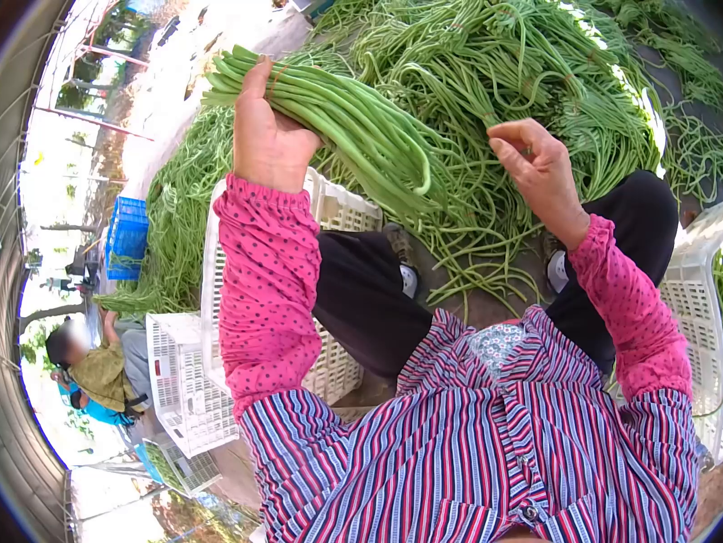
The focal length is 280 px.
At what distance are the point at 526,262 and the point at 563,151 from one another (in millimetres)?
537

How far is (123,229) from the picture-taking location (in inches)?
59.13

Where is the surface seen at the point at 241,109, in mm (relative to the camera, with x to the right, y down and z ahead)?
(-94, -124, 173)

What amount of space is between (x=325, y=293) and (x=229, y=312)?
0.570ft

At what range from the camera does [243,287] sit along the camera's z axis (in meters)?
0.224

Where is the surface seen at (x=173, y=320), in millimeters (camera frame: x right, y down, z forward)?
(-863, 218, 1045)

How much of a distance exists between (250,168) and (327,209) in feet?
1.251

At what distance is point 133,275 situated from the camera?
5.813 ft

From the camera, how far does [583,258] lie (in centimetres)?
20.0

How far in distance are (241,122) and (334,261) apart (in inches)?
9.74

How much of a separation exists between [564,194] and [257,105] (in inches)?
10.59

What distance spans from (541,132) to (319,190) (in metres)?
0.423

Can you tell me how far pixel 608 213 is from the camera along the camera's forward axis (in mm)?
264

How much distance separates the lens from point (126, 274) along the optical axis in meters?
1.734

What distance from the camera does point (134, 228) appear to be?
1555 mm

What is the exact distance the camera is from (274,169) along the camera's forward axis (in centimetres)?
19.0

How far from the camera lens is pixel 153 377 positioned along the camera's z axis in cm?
103.3

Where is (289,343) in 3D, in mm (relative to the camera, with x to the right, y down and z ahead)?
(-78, 78, 286)
